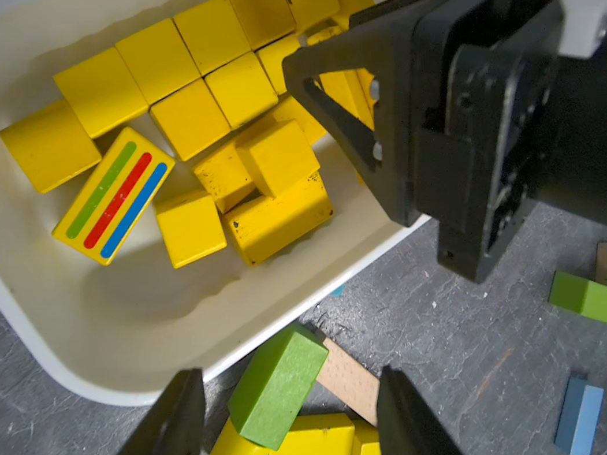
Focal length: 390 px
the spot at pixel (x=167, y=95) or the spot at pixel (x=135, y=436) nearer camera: spot at pixel (x=135, y=436)
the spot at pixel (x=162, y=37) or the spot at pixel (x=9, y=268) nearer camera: spot at pixel (x=9, y=268)
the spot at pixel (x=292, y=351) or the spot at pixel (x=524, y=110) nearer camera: spot at pixel (x=524, y=110)
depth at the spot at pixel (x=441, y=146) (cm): 10.1
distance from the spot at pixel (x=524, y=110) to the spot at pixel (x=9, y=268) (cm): 17.8
